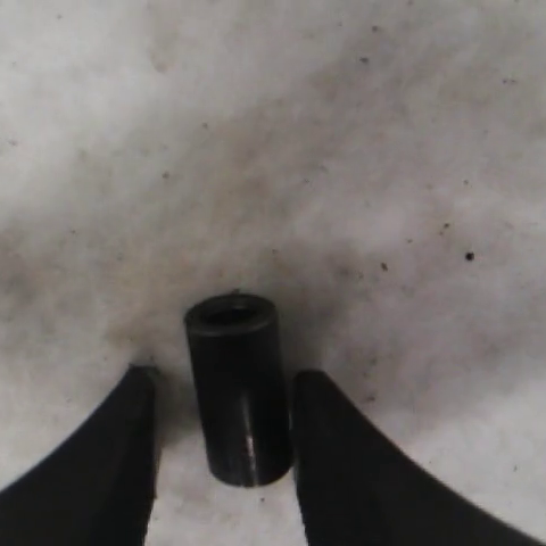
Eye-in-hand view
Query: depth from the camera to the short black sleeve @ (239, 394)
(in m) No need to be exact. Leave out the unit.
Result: 0.10
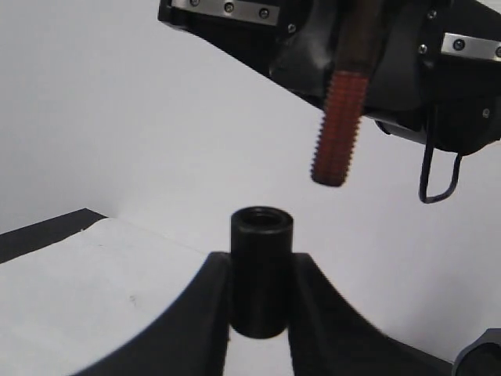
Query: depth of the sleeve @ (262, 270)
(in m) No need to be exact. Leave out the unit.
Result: 0.10
